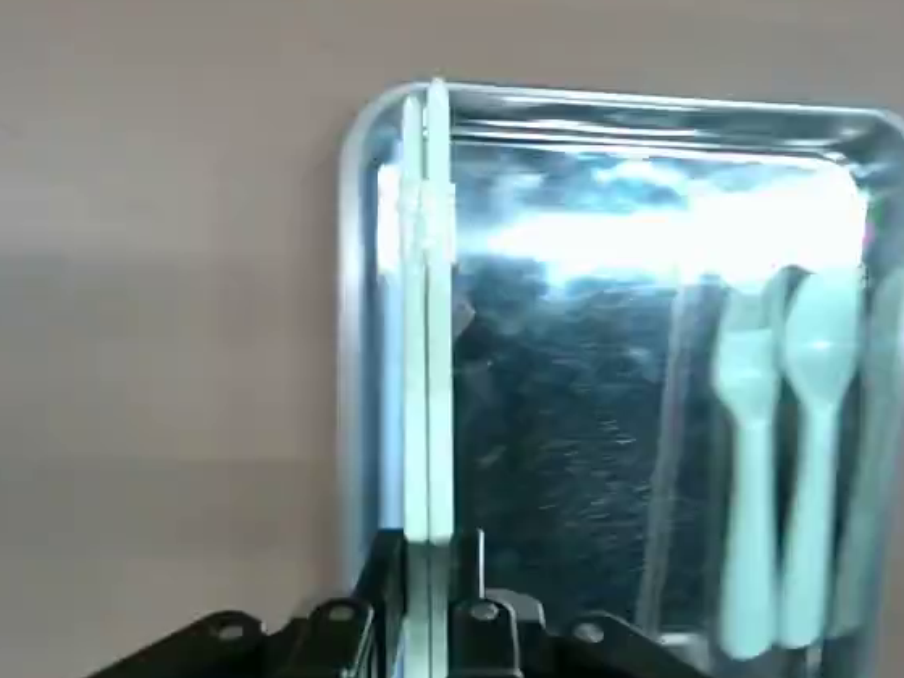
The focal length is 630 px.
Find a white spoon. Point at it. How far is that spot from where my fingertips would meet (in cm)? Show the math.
Where the fingertips would meet: pixel (431, 564), depth ≈ 15.6 cm
White spoon: pixel (822, 328), depth ≈ 24.8 cm
Forward = object depth - fingertip depth = 24.8 - 15.6 = 9.2 cm
Right of the fingertips ≈ 15.1 cm
Down from the fingertips ≈ -6.4 cm
Straight-line distance = sqrt(forward^2 + right^2 + down^2) = sqrt(9.2^2 + 15.1^2 + (-6.4)^2) = 18.8 cm
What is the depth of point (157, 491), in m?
0.230
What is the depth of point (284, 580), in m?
0.239
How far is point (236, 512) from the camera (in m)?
0.234
